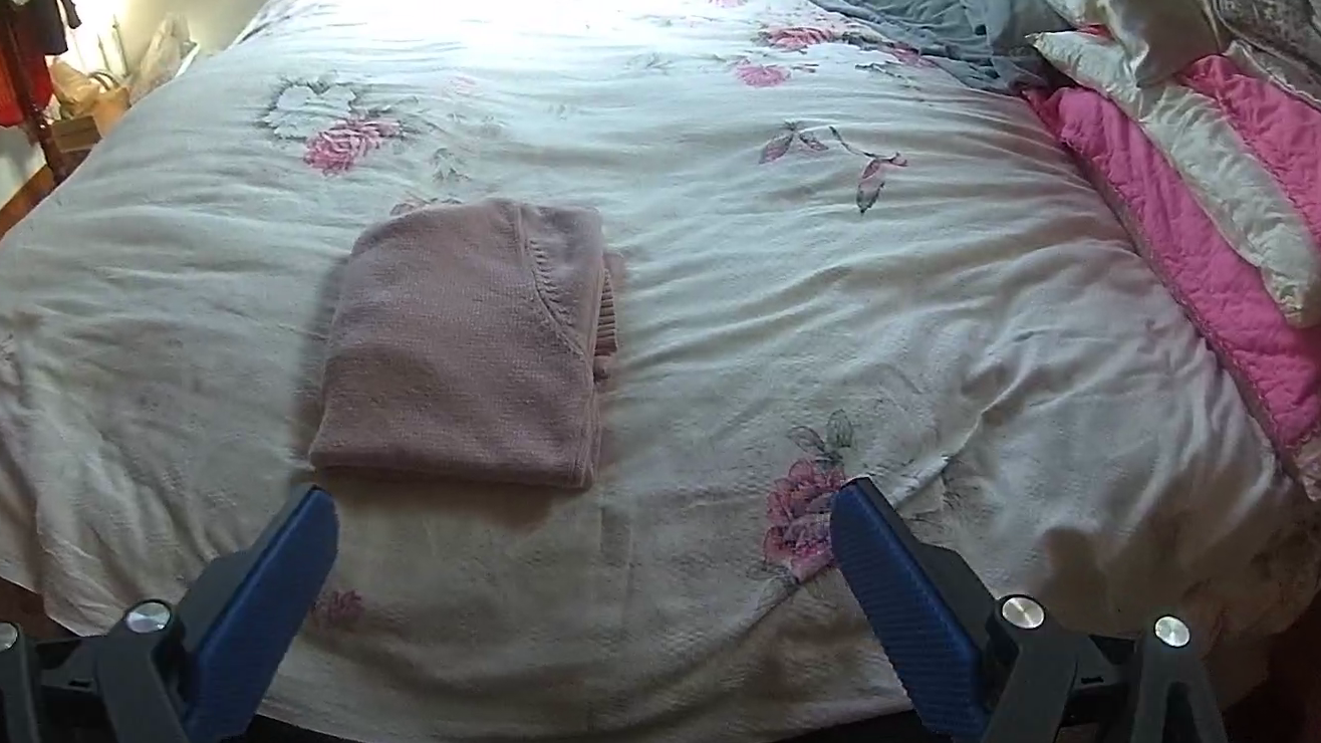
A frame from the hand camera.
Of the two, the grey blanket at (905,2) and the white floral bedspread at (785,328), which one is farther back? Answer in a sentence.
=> The grey blanket is the farther one.
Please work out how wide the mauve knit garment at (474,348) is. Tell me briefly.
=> The mauve knit garment at (474,348): about 0.231 m.
